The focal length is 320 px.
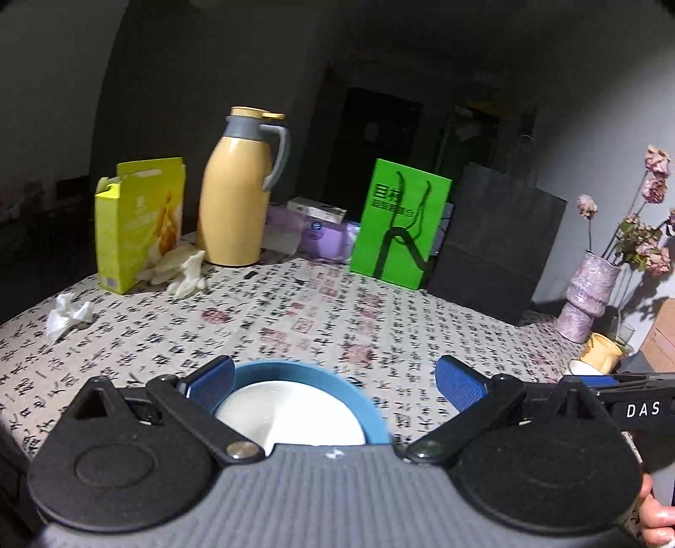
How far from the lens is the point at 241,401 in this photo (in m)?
0.25

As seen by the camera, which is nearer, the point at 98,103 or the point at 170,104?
the point at 98,103

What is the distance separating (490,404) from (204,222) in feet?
2.02

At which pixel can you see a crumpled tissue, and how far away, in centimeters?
[66,317], 30.4 centimeters

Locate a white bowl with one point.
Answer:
[290,415]

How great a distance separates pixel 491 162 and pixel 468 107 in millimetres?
653

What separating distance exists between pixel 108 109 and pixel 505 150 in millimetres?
3646

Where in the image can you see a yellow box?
(138,219)

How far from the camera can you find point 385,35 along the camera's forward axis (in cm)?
306.1

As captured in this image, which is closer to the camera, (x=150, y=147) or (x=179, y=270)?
(x=179, y=270)

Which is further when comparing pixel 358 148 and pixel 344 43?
pixel 358 148

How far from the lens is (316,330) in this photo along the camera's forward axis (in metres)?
0.48

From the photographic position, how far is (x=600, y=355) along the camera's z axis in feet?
1.66

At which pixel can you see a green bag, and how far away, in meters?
(401, 224), 0.710 meters

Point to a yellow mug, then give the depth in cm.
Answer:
(601, 350), 50.5 cm

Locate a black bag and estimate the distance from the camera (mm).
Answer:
(494, 261), 676 mm

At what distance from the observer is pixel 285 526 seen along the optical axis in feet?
0.13

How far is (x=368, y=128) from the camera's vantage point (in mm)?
4260

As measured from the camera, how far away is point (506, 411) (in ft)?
0.25

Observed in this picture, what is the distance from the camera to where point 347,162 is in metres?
4.45

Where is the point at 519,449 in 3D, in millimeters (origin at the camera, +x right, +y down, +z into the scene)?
(40, 37, 53)

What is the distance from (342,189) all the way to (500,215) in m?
4.04

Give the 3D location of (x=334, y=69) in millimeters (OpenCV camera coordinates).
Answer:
(-24, -2650, 3311)
